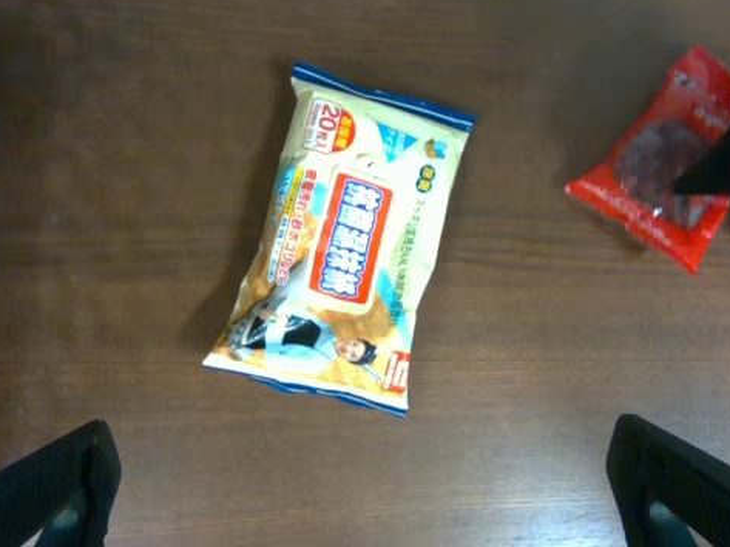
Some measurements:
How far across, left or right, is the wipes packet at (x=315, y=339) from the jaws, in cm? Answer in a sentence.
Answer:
The arm's lateral step to align the jaws with the wipes packet at (x=315, y=339) is 3.2 cm left.
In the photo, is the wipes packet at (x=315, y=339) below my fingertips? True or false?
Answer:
False.
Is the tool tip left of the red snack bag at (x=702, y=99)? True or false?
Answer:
true
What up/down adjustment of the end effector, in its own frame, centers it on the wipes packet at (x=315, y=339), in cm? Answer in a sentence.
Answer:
The up/down offset of the wipes packet at (x=315, y=339) from the tool axis, in the gripper's frame, is 10.8 cm down.
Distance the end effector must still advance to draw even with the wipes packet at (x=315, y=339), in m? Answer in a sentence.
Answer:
The fingertips would draw even with the wipes packet at (x=315, y=339) after a forward move of 0.198 m.
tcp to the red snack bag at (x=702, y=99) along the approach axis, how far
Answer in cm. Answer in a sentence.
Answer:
The forward distance from the fingertips along the gripper's pointing direction to the red snack bag at (x=702, y=99) is 34.6 cm.
